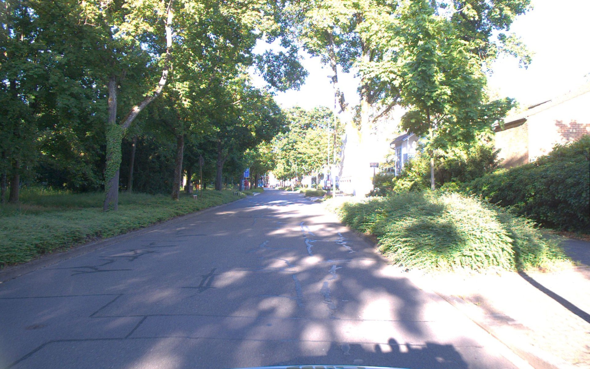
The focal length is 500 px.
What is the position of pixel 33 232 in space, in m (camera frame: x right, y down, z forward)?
(-5.63, 1.02, 10.50)

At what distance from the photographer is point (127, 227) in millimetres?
15392

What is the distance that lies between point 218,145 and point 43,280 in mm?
43861

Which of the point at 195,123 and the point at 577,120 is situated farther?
the point at 195,123

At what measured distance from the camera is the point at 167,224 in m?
19.5

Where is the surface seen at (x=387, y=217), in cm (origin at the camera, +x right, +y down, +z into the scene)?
(232, 91, 1323)

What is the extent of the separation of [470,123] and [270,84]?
18.8 meters

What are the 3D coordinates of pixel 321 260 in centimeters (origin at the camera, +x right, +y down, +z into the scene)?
(46, 157, 1040)

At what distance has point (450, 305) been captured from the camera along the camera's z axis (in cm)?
659

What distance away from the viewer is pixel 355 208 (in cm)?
1839

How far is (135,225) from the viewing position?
1607 centimetres

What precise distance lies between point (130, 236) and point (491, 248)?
420 inches

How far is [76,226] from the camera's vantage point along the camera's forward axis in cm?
1240

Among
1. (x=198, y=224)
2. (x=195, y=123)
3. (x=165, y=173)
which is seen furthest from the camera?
(x=165, y=173)

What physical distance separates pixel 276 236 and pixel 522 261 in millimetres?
7700

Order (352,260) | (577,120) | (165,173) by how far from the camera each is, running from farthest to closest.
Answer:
(165,173)
(577,120)
(352,260)

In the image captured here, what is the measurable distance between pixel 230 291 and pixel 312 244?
5933 millimetres

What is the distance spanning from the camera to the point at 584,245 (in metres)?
10.8

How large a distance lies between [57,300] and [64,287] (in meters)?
0.96

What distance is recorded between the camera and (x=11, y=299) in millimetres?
6862

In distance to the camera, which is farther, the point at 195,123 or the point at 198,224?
the point at 195,123

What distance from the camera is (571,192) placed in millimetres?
12707

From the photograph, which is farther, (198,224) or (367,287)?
(198,224)
